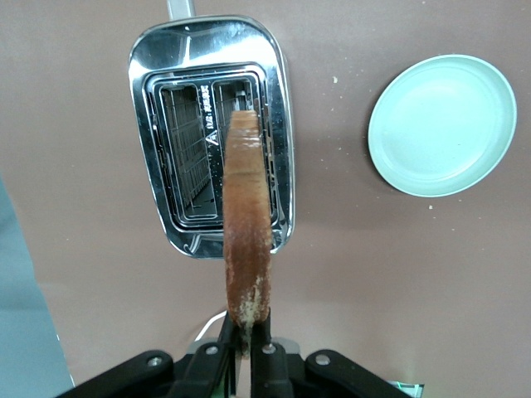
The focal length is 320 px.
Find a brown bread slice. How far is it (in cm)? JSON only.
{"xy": [246, 240], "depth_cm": 12.3}
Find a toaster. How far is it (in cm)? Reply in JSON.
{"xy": [274, 99], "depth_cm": 30.2}
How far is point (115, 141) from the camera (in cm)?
51.6
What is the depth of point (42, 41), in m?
0.470
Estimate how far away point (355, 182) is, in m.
0.511
